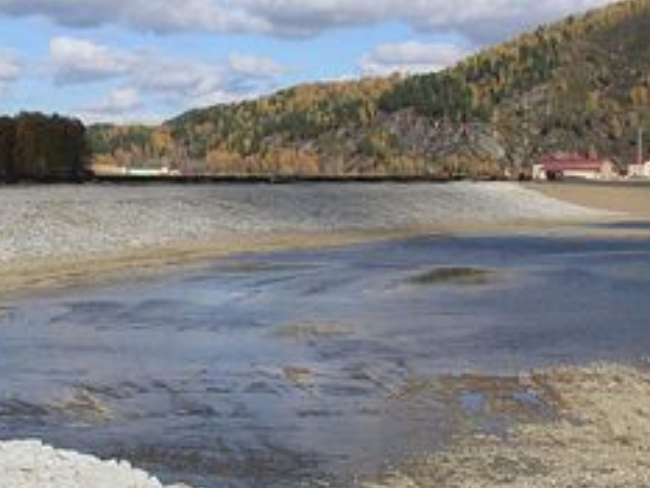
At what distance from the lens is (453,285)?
154 feet

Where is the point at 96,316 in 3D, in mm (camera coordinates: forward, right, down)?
(37282, -5903, 1876)

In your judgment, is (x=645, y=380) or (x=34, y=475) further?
(x=645, y=380)

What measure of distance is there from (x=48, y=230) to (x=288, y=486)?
44.6m

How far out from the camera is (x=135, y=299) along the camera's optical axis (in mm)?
42022

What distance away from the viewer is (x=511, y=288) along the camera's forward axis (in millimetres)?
45862

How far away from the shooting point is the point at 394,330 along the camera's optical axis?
113 feet

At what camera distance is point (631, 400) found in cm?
2434

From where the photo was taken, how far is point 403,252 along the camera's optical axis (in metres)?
64.2

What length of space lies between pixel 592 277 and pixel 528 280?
2.41 m

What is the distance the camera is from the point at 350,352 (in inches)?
1203

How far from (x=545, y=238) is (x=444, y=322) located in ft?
131

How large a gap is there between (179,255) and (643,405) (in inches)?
1485

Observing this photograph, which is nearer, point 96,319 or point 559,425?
point 559,425

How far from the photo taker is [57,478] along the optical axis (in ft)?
52.7

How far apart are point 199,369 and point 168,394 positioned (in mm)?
3021

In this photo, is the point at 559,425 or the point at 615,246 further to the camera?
the point at 615,246

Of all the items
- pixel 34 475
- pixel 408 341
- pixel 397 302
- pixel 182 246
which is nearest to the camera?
pixel 34 475

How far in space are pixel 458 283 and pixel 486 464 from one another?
28.9m

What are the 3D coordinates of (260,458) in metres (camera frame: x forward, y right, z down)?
(19.53, -0.86, 2.88)

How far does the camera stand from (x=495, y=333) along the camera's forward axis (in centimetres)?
3374

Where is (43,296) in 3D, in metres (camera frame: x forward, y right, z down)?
(42.10, -8.23, 1.55)

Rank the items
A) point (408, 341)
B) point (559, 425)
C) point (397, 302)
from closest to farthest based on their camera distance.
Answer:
1. point (559, 425)
2. point (408, 341)
3. point (397, 302)
